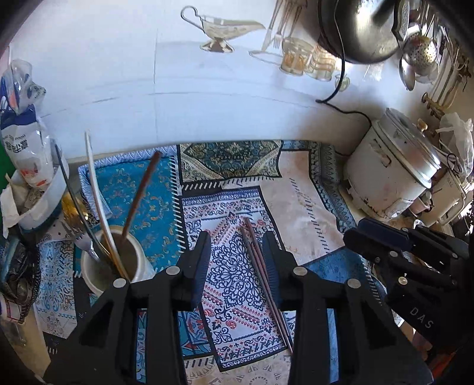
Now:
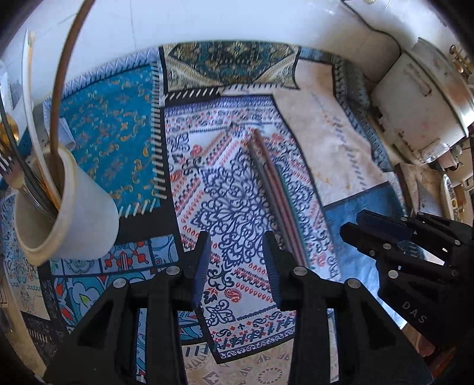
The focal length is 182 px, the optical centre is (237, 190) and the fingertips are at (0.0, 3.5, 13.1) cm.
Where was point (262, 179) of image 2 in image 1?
[249, 253]
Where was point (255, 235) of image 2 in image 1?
[245, 288]
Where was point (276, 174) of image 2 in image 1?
[259, 249]
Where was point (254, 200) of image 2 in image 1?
[244, 266]
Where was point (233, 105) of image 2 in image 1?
[230, 197]
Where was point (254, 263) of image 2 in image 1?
[244, 305]
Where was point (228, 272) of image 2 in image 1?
[228, 310]
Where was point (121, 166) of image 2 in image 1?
[153, 239]
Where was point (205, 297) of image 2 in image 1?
[213, 325]
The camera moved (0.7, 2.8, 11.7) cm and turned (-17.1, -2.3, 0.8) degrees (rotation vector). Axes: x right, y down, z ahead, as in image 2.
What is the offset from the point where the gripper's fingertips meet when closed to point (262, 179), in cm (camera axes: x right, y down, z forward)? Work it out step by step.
In image 1: (249, 253)
Lens distortion: too large to triangulate
Depth by eye ≈ 20.6 cm
Right of the camera = (x - centre x) · depth / focal length = (262 - 237) · 20.6 / 182 = 2.8 cm
Down from the camera = (y - centre y) · depth / focal length = (179 - 190) · 20.6 / 182 = -1.2 cm
Offset = (right, down, depth) - fingertips = (2.8, -1.2, 20.6) - (0.0, 3.5, 13.1) = (2.8, -4.7, 7.5) cm
Is that point where the fingertips would close? no
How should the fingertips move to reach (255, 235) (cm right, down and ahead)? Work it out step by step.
In image 1: (245, 288)
Lens distortion: too large to triangulate
Depth by eye ≈ 18.5 cm
Right of the camera = (x - centre x) · depth / focal length = (255 - 237) · 18.5 / 182 = 1.8 cm
Down from the camera = (y - centre y) · depth / focal length = (235 - 190) · 18.5 / 182 = 4.6 cm
Offset = (right, down, depth) - fingertips = (1.8, 4.6, 18.5) - (0.0, 3.5, 13.1) = (1.8, 1.1, 5.4) cm
Is that point where the fingertips would close? no
